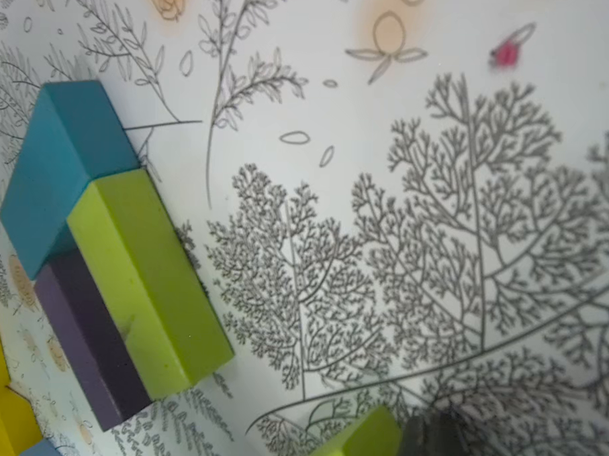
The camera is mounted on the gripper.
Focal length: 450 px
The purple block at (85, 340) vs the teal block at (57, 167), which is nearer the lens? The teal block.
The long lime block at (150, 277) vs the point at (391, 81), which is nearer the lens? The point at (391, 81).
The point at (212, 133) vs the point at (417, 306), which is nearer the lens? The point at (417, 306).
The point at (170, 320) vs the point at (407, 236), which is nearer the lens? The point at (407, 236).
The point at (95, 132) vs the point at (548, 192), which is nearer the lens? The point at (548, 192).
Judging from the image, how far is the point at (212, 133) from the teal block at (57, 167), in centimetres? 6.0 cm.
